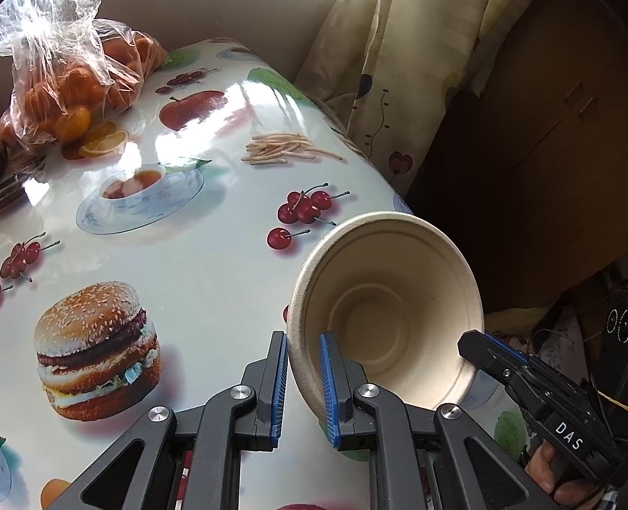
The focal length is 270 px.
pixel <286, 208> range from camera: 0.210m
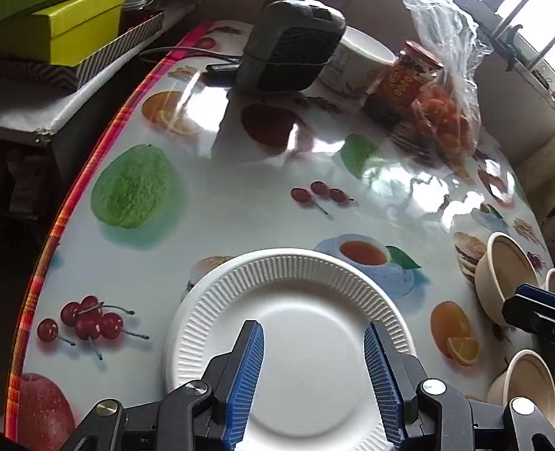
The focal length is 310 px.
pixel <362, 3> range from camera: 0.516m
